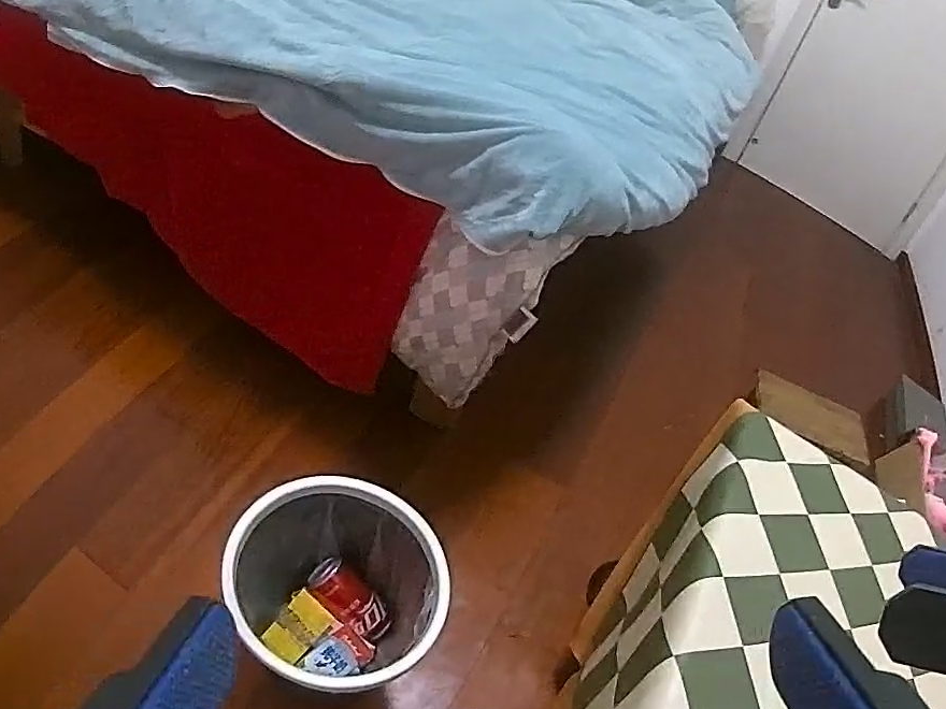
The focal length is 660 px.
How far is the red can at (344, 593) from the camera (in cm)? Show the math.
Actual size ≈ 12.0 cm
Edge pixels: (317, 566), (385, 634)
Size in the image = √((385 − 317)² + (634 − 566)²) = 96 px
Depth = focal length × actual size ÷ size in the image = 660 × 12.0 ÷ 96 = 82.5 cm
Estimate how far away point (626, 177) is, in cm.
83.1
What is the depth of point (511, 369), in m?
1.313
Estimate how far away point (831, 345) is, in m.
1.831
